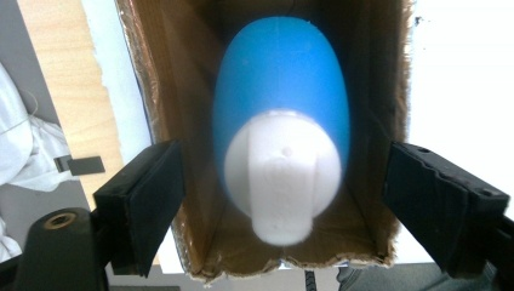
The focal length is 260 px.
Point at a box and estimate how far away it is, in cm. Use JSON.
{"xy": [181, 32], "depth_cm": 13.9}
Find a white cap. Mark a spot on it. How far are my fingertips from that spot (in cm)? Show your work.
Where the fingertips would meet: pixel (279, 163), depth ≈ 11.4 cm
White cap: pixel (283, 161), depth ≈ 6.8 cm
Ahead = object depth - fingertip depth = 6.8 - 11.4 = -4.6 cm
Right of the fingertips ≈ -0.3 cm
Down from the fingertips ≈ -0.3 cm
Distance = √(ahead² + right² + down²) = √((-4.6)² + (-0.3)² + (-0.3)²) = 4.6 cm
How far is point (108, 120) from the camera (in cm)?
29.9
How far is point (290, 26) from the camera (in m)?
0.085
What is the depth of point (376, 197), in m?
0.106
